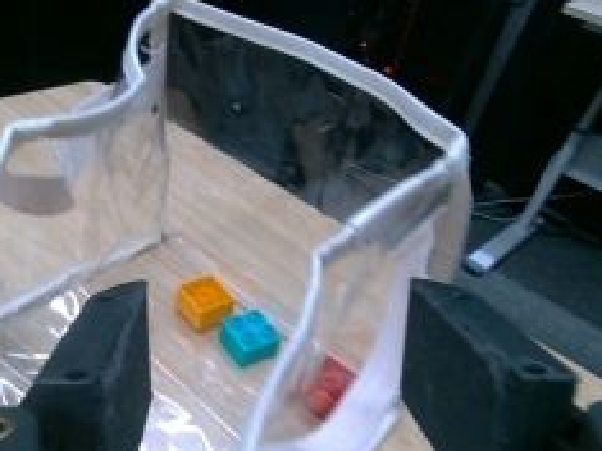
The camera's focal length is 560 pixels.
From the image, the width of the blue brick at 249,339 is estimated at 1.6 in.
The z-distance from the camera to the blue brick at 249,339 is 15.0 in.
